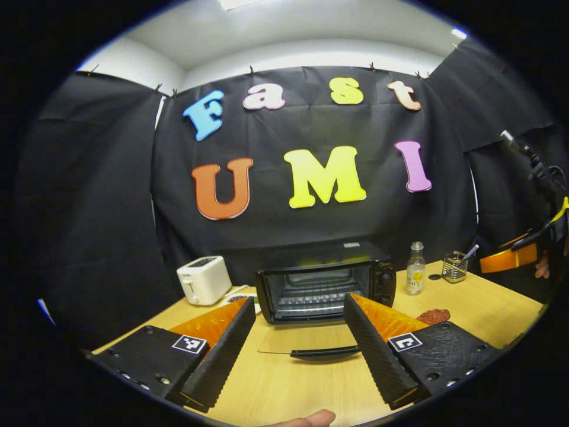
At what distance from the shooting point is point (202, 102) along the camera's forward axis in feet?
2.81

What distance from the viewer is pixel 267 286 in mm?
416

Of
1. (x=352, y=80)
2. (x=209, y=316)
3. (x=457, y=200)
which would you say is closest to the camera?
(x=209, y=316)

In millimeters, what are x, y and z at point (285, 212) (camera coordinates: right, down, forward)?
(4, -7, 810)

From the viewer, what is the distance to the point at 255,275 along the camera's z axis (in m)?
0.41

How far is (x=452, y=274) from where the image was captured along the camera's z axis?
1.307ft

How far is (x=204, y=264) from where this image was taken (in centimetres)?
60.8

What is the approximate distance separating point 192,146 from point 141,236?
564mm

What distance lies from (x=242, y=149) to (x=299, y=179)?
327mm

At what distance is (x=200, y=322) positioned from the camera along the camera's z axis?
0.306 feet

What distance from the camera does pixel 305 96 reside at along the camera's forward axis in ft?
2.74

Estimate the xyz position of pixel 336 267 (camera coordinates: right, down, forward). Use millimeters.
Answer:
(113, 135, 391)

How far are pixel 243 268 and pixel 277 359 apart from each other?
537mm

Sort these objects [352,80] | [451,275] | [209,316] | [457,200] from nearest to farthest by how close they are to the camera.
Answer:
[209,316]
[451,275]
[457,200]
[352,80]

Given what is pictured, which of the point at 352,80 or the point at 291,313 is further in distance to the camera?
the point at 352,80

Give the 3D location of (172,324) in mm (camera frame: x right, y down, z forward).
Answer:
(-355, 378, 410)

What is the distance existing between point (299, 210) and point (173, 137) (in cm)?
81.6

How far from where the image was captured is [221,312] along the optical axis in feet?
0.37

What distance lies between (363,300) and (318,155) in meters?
0.81

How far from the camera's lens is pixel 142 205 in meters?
0.70

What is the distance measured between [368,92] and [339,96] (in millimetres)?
192

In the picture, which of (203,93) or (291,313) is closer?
(291,313)

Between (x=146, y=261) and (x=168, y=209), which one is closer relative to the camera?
(x=146, y=261)
